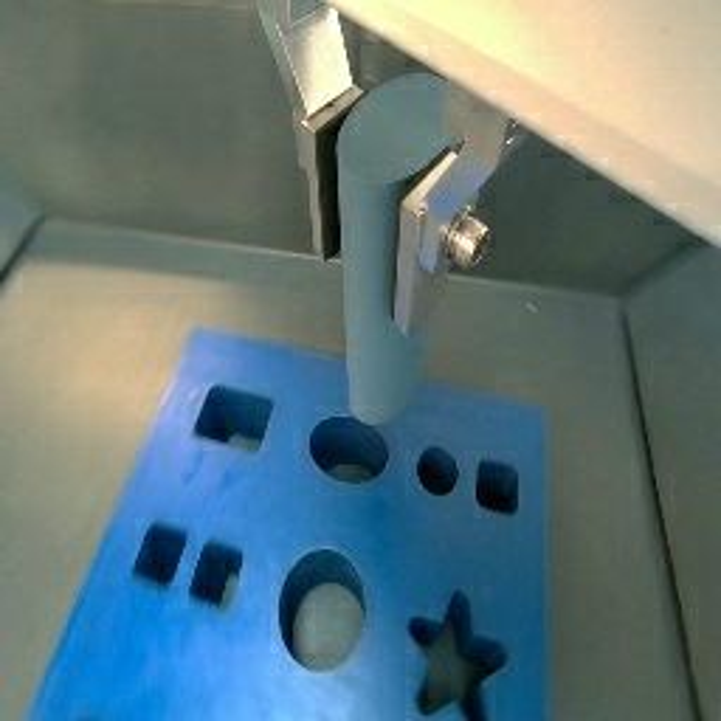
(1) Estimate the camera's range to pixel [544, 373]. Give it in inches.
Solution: The depth is 13.2 in.
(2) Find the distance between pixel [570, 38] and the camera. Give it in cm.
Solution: Pixel [570, 38] sits about 6.4 cm away.
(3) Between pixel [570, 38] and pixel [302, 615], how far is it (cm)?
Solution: About 25.0 cm, straight-line.
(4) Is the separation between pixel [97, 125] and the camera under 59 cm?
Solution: Yep
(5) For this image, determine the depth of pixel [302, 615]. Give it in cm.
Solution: Close to 25.6 cm.
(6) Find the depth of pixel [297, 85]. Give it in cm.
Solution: Depth: 12.2 cm.
